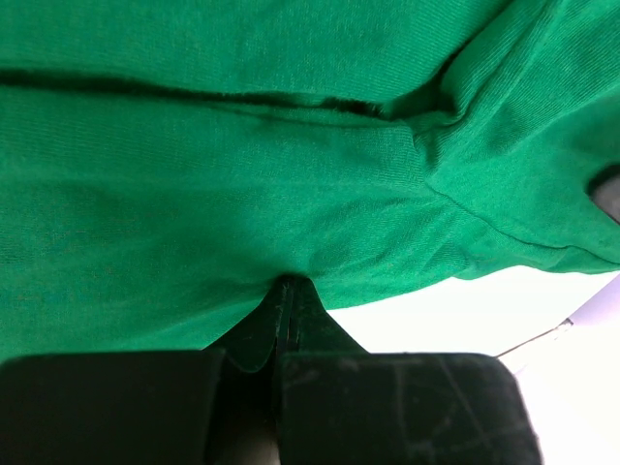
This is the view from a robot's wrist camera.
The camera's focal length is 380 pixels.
Question: Compute the depth of the spot at (263, 212) in camera coordinates. (Unit: metres) A rough figure will do.
Answer: 0.10 m

Question: Okay, the spot at (500, 346) versus the spot at (413, 239): which one's closer to the camera?
Answer: the spot at (413, 239)

Question: Compare the depth of the spot at (506, 303) and the spot at (190, 248). Which is farther?
Answer: the spot at (506, 303)

Question: Is the spot at (420, 136) nearer to the camera than the spot at (375, 219), or the other way round?
Answer: the spot at (420, 136)

Question: Quick check: how far is the spot at (420, 136) from the spot at (506, 303)? (Unit: metres) A rough figure will do.
Answer: 0.29 m

Question: How far is it from the spot at (500, 346) over to the spot at (263, 212)? (Unit: metres) A rough figure will do.
Answer: 0.47 m

